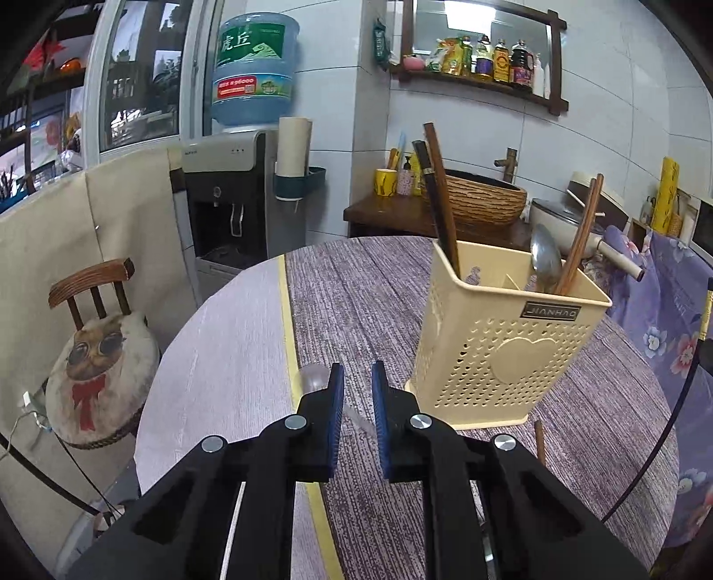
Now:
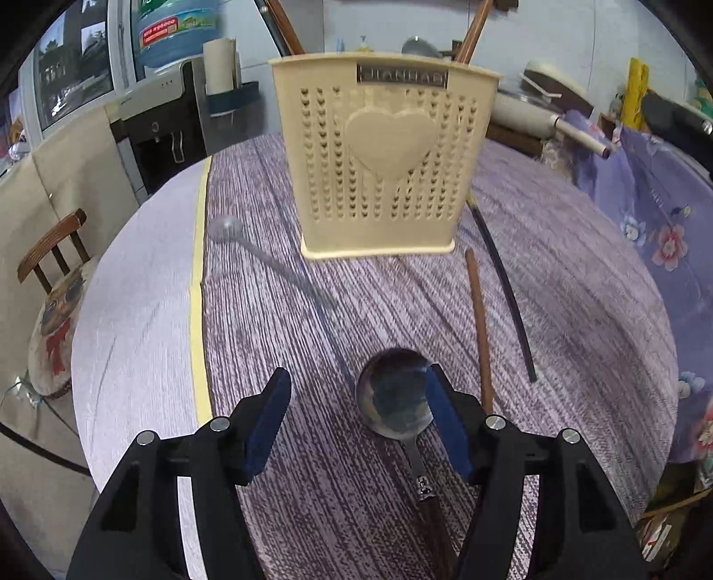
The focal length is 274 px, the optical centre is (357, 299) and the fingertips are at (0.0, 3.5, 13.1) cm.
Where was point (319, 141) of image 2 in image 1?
[470, 358]
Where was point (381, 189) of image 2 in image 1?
[496, 389]
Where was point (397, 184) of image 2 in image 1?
[509, 386]
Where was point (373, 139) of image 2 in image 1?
[510, 359]
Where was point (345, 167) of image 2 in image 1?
[478, 375]
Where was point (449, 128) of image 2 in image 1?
[563, 347]
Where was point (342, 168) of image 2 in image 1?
[476, 375]
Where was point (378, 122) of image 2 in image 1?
[520, 347]
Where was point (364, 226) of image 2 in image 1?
[470, 410]
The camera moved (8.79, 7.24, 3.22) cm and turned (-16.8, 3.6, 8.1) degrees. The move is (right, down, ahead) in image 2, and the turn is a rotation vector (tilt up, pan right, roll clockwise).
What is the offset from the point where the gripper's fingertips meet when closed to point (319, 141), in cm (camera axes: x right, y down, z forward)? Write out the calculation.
Match in image 1: (470, 358)
Lens distortion: too large to triangulate
Depth ≈ 14.4 cm
Right of the camera ≈ -2.3 cm
Down from the camera ≈ -9.5 cm
Offset = (right, down, depth) − fingertips = (-2.3, -9.5, 14.4) − (0.0, 3.5, 13.1) = (-2.3, -13.0, 1.3) cm
Between the fingers? no
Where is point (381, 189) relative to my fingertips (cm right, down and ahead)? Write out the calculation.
Match in image 1: (496, 389)
Lens distortion: too large to triangulate
Depth ≈ 17.7 cm
Right of the camera ≈ 1.7 cm
Down from the camera ≈ -7.5 cm
Offset = (right, down, depth) − fingertips = (1.7, -7.5, 17.7) − (0.0, 3.5, 13.1) = (1.7, -11.0, 4.6) cm
Between the fingers? no
